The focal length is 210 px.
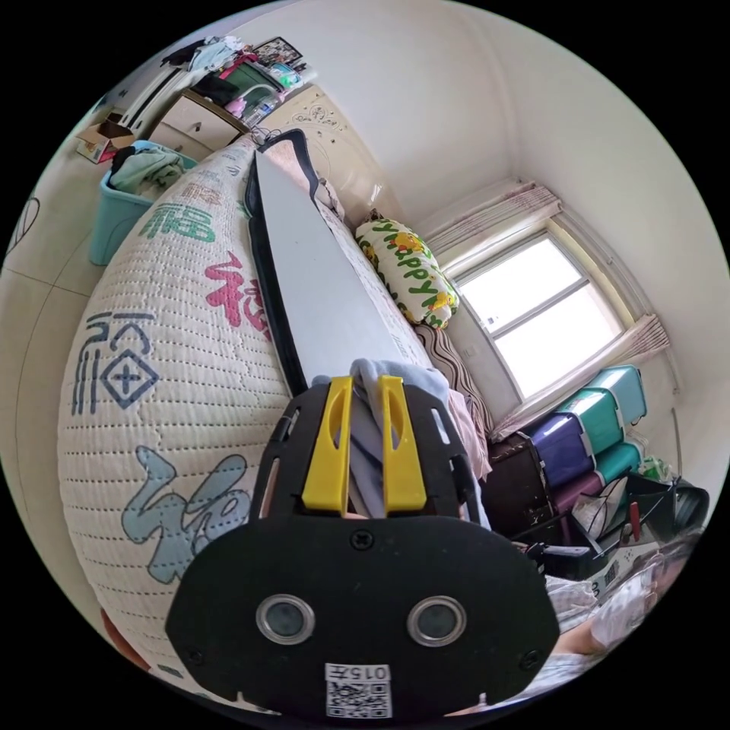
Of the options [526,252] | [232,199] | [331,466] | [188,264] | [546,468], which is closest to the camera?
[331,466]

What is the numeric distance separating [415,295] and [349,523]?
1.606 m

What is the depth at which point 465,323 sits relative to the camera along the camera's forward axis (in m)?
1.891

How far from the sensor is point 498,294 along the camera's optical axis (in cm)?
196.9

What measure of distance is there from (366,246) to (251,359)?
1.759 meters

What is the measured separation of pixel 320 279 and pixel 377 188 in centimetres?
210.6

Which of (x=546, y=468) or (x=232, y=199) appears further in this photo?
(x=546, y=468)

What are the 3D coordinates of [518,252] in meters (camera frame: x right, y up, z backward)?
(1.768, 1.391, -1.889)

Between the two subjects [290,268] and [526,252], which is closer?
[290,268]

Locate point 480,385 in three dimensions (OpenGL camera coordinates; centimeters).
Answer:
(102.2, -12.4, -175.4)

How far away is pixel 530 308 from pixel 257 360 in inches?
99.19

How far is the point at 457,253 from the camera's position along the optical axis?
6.117 ft

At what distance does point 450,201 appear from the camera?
1983 millimetres

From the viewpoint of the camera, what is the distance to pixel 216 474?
90 millimetres

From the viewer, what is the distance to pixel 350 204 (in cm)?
167.7

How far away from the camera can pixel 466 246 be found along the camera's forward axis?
182.3 cm

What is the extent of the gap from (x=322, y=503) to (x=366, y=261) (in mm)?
1553

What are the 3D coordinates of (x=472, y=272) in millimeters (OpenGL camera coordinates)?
(1194, 1122, -2091)

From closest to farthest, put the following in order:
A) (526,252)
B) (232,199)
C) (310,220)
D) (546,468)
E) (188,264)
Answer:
1. (188,264)
2. (232,199)
3. (310,220)
4. (546,468)
5. (526,252)

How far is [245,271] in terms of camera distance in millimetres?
206

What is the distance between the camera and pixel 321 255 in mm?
458

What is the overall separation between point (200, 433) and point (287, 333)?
0.438 feet

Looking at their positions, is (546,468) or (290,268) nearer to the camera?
(290,268)
